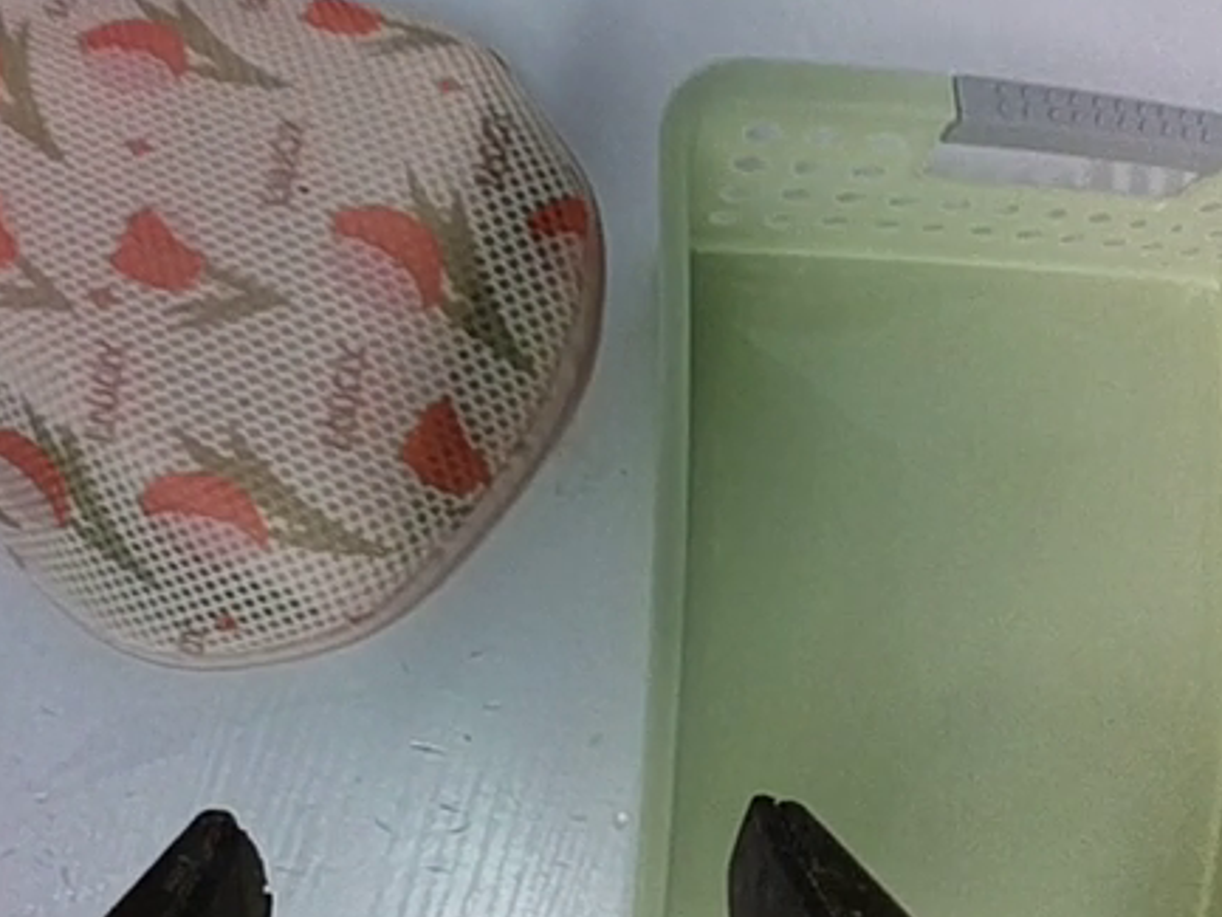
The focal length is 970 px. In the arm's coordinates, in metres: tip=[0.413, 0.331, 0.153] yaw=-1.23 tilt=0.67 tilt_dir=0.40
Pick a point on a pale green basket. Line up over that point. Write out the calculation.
Pale green basket: at (1039, 495)
Going straight down, the gripper lands at: (532, 691)
Offset right in the picture ≈ 0.147 m
Offset up in the picture ≈ 0.046 m
Picture right, in the arm's axes = (cos(yaw), sin(yaw)) = (cos(-1.23), sin(-1.23)) = (0.334, -0.942)
Picture up, in the arm's axes = (-sin(yaw), cos(yaw)) = (0.942, 0.334)
Move = offset right × picture right + offset up × picture up = 0.147 × (0.334, -0.942) + 0.046 × (0.942, 0.334) = (0.092, -0.123) m
Target = tip + move = (0.413, 0.331) + (0.092, -0.123) = (0.505, 0.208) m
Distance to move = √(0.092² + (-0.123)²) = 0.154 m
Lined up before the move (within 0.02 m)? 0.154 ≥ 0.02, so no
